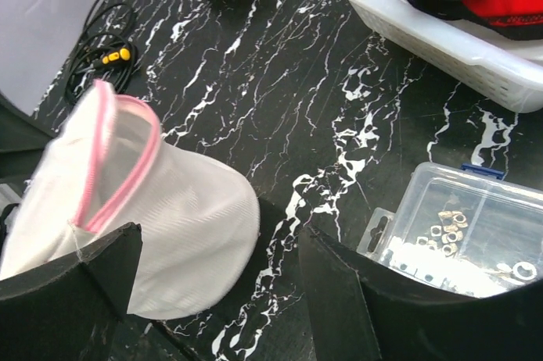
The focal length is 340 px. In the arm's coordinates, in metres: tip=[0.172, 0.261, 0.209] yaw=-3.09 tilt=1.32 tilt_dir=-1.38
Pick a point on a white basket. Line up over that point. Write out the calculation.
White basket: at (507, 69)
Going straight down, the gripper lands at: (327, 285)
Gap right in the picture ~ 0.146 m
Gap up in the picture ~ 0.102 m
Picture right, in the arm's axes = (cos(yaw), sin(yaw)) = (cos(-3.09), sin(-3.09)) = (-0.999, -0.052)
Picture up, in the arm's axes = (-sin(yaw), cos(yaw)) = (0.052, -0.999)
Move = gap right * picture right + gap up * picture up = 0.146 * (-0.999, -0.052) + 0.102 * (0.052, -0.999) = (-0.141, -0.109) m
New position = tip + move = (0.172, 0.261) + (-0.141, -0.109) = (0.031, 0.152) m
Distance to move = sqrt((-0.141)**2 + (-0.109)**2) = 0.178 m
Lined up already (within 0.02 m)? 0.178 >= 0.02, so no
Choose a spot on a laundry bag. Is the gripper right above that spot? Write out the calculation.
Laundry bag: at (113, 179)
Going straight down, the gripper lands at: (327, 285)
Gap right in the picture ~ -0.065 m
Gap up in the picture ~ 0.038 m
Picture right, in the arm's axes = (cos(yaw), sin(yaw)) = (cos(-3.09), sin(-3.09)) = (-0.999, -0.052)
Picture up, in the arm's axes = (-sin(yaw), cos(yaw)) = (0.052, -0.999)
Move = gap right * picture right + gap up * picture up = -0.065 * (-0.999, -0.052) + 0.038 * (0.052, -0.999) = (0.067, -0.035) m
New position = tip + move = (0.172, 0.261) + (0.067, -0.035) = (0.239, 0.226) m
Distance to move = sqrt(0.067**2 + (-0.035)**2) = 0.076 m
Lined up (within 0.02 m)? 0.076 >= 0.02, so no
